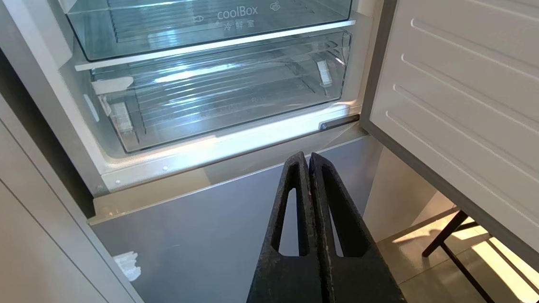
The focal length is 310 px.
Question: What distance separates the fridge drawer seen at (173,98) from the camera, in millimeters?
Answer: About 503 mm.

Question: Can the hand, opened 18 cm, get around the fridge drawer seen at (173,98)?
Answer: Yep.

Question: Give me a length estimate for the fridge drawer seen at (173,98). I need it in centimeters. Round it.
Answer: I make the fridge drawer seen at (173,98) about 44 cm.

